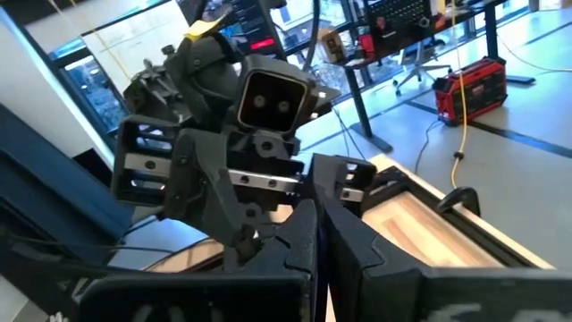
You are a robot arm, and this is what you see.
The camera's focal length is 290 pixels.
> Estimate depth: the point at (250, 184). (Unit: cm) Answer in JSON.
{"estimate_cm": 21.0}
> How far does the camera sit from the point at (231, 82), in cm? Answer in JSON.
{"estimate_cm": 26.2}
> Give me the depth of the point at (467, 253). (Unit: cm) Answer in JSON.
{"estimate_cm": 45.7}
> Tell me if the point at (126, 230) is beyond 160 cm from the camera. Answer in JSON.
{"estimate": true}
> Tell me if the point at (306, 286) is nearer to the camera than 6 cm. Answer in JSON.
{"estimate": true}
